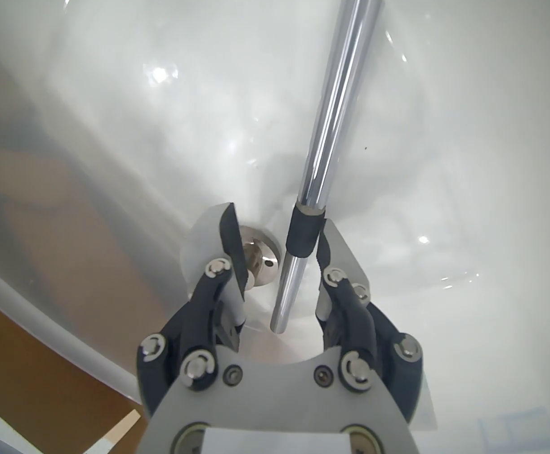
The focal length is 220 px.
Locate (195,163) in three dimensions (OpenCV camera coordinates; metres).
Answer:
(-0.057, -0.045, 0.151)

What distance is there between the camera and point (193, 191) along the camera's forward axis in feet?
0.533

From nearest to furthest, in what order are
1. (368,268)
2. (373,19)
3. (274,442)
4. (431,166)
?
(274,442) < (373,19) < (431,166) < (368,268)

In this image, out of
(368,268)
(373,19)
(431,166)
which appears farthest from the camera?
(368,268)

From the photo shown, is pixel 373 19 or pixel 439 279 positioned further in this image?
pixel 439 279

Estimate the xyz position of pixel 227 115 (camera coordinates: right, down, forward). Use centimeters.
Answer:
(-2.9, -6.9, 13.1)

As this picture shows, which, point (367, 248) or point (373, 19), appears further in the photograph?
point (367, 248)

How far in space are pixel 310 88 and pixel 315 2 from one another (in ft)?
0.120

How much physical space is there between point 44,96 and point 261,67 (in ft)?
0.503

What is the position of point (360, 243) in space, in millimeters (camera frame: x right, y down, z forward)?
(64, 12, 164)

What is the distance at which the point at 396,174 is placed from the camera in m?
0.132

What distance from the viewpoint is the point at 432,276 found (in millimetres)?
167

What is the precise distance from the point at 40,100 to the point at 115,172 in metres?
0.067

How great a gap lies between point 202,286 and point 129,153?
0.135 meters

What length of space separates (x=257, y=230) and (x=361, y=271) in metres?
0.091

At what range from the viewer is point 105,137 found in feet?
0.495

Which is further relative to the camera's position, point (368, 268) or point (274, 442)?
point (368, 268)

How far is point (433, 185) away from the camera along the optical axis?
130 mm

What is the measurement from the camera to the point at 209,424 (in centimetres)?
5.0

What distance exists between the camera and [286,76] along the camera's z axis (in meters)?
0.115

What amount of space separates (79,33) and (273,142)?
136mm

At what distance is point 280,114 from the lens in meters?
0.126

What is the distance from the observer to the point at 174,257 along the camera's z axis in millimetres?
176
